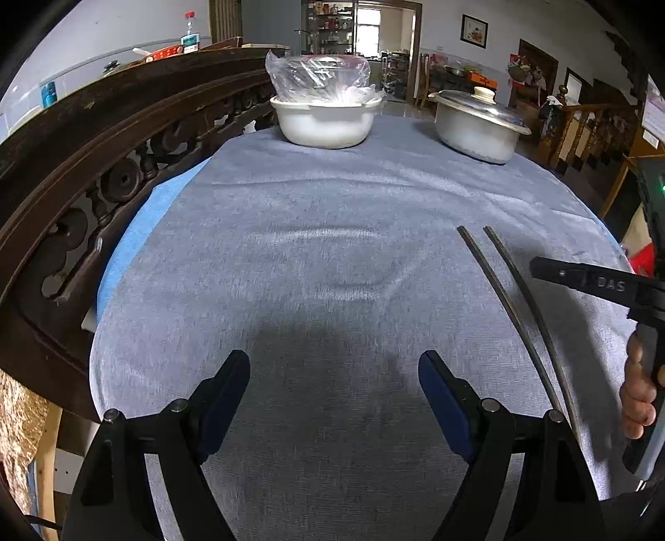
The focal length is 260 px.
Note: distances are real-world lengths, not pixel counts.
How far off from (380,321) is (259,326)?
0.276 feet

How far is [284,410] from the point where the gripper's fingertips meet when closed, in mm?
48

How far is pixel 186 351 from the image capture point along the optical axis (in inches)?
6.11

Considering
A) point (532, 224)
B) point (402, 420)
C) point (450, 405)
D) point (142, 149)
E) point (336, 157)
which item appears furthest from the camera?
point (336, 157)

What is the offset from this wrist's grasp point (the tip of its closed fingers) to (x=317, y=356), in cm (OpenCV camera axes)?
(-0.9, 1.0, 2.8)

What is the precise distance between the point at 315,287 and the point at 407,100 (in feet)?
15.429

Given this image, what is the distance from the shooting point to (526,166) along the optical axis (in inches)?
16.57

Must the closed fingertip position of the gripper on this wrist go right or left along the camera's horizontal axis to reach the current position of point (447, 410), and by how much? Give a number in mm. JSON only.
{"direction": "right", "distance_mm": 42}

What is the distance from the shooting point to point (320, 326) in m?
0.172

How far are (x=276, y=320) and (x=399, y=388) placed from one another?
94mm

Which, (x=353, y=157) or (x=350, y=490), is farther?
(x=353, y=157)

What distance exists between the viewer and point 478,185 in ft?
1.035

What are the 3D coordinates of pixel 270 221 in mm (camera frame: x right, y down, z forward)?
(-61, -64, 243)

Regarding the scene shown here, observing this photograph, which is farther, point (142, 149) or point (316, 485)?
point (142, 149)

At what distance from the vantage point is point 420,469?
0.365ft

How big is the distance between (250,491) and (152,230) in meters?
0.274

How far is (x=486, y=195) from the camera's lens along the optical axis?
0.970 ft

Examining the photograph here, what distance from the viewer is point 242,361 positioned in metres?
0.103

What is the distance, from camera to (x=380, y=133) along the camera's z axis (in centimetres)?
43.1

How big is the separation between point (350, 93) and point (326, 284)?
289 millimetres

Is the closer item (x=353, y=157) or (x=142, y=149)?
(x=142, y=149)

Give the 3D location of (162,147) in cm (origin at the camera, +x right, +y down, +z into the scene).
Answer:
(-24.7, -20.1, 27.0)

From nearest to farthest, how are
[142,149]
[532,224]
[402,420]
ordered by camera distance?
[402,420] → [142,149] → [532,224]

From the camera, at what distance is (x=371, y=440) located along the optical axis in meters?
0.125

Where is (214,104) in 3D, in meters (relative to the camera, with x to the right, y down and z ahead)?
(-0.223, -0.343, 0.356)

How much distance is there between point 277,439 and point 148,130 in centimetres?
37.7

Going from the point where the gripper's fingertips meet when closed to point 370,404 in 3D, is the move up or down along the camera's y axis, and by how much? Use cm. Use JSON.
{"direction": "down", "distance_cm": 3.5}
